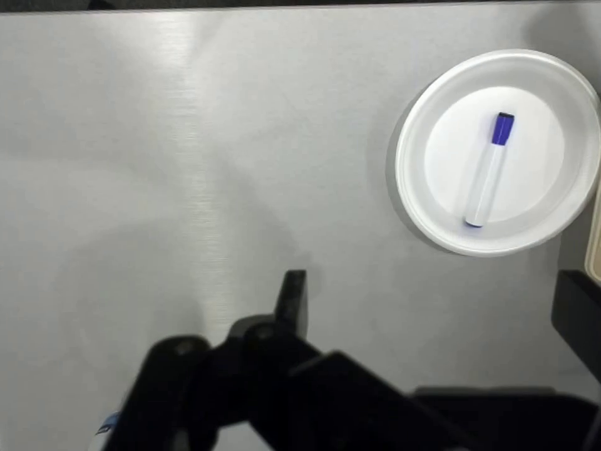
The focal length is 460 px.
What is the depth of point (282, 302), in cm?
13.3
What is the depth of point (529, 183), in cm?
52.6
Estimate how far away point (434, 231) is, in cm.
52.9
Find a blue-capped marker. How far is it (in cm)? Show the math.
Position in the image: (486, 178)
Edges: (473, 226), (503, 112)
Span in pixels = sqrt((503 - 473)^2 + (226 - 112)^2) = 118 px
Real span: about 13.1 cm
Depth = focal length * real span / span in pixels = 460 * 13.1 / 118 = 51.1 cm
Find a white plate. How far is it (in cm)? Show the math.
Position in the image: (533, 168)
Edges: (477, 256), (517, 49)
Span in pixels = sqrt((517 - 477)^2 + (256 - 49)^2) = 211 px
Real span: about 22.4 cm
Depth = focal length * real span / span in pixels = 460 * 22.4 / 211 = 48.8 cm
